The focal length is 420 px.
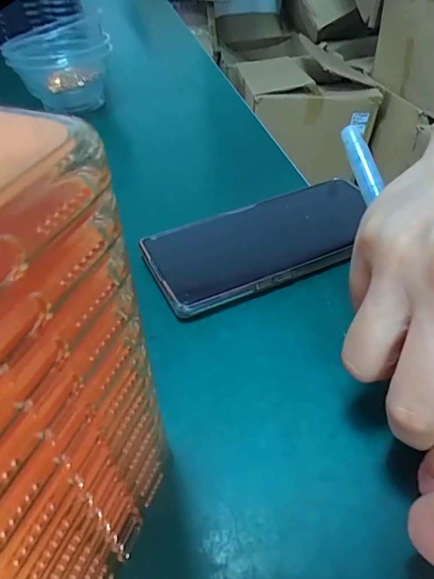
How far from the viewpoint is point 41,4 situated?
2.461ft

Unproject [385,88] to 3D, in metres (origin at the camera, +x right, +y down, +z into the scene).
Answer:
(0.638, -0.756, 1.583)

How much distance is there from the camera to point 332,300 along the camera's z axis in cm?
23.6

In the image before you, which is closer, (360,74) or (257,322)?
(257,322)

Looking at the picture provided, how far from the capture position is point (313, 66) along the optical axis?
64.69 inches

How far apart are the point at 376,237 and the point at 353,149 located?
60 millimetres

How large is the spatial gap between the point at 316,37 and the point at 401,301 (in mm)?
2588

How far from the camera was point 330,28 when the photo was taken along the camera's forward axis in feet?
7.507

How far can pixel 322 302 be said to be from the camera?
0.773 feet

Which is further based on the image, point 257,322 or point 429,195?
point 257,322

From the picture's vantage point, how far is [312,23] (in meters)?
2.332

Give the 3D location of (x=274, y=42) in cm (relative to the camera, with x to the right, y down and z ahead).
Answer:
(33.7, -142.6, 244.7)

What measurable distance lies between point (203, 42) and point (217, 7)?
0.234 metres

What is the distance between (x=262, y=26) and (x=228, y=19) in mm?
371

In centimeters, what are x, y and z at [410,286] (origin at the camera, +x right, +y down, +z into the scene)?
(6.4, -0.1, 13.6)

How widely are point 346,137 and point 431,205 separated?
0.066m

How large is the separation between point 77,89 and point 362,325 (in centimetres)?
44.0

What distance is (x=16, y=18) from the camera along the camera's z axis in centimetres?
76.2

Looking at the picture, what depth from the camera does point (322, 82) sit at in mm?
1607

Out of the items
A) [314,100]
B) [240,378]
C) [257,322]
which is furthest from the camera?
[314,100]

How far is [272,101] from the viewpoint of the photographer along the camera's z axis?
4.871 feet

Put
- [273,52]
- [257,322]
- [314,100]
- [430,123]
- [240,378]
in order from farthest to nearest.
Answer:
[273,52], [314,100], [430,123], [257,322], [240,378]
